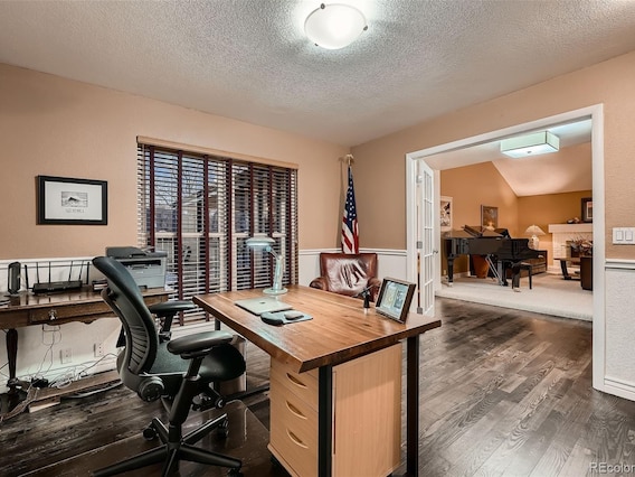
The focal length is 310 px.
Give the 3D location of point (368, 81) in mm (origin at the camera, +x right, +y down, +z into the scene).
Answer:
(414, -1297, 2588)

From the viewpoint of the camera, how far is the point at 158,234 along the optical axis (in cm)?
296

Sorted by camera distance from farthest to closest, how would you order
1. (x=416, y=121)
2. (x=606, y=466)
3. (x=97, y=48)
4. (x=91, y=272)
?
(x=416, y=121)
(x=91, y=272)
(x=97, y=48)
(x=606, y=466)

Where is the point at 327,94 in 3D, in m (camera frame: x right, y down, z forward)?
(0.08, -1.31, 2.83)

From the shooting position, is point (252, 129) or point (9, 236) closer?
point (9, 236)

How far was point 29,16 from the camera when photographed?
1755 millimetres

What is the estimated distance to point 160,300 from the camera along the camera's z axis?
235 cm

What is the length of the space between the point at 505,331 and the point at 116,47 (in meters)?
4.64

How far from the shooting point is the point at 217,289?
10.9 ft

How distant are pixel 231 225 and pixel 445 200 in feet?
17.7

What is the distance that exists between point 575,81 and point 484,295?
154 inches

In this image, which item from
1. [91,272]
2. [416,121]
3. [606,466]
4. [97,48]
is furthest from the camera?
[416,121]

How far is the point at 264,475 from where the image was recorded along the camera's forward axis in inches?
58.9

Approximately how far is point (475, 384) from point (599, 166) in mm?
1889

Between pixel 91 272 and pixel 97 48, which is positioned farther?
pixel 91 272

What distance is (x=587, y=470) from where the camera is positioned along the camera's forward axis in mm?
1585

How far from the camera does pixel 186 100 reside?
2.90 m

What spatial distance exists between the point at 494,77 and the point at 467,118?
1.99 ft

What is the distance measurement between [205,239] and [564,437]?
3.16 m

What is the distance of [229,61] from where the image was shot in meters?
2.26

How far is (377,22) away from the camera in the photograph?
1.88m

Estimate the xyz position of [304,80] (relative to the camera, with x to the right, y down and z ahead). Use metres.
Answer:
(-0.11, -1.30, 2.55)

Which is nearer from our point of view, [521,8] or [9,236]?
[521,8]
